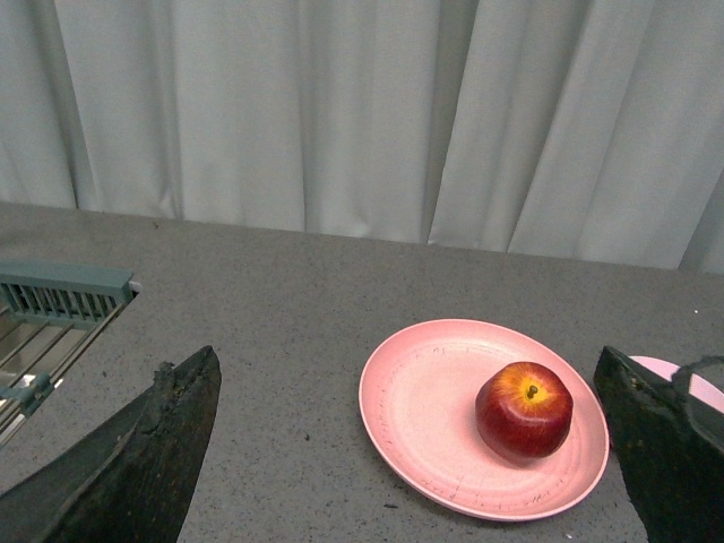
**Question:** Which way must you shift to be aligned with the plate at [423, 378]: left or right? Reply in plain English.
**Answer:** It's right for the plate at [423, 378].

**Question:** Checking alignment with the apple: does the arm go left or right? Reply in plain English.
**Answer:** Right, as far as I can tell.

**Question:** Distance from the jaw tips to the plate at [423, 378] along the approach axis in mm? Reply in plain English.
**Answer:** It's 280 mm.

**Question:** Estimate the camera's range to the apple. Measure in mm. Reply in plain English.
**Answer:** About 365 mm.

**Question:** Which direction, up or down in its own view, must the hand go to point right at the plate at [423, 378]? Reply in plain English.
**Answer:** Needs to go down.

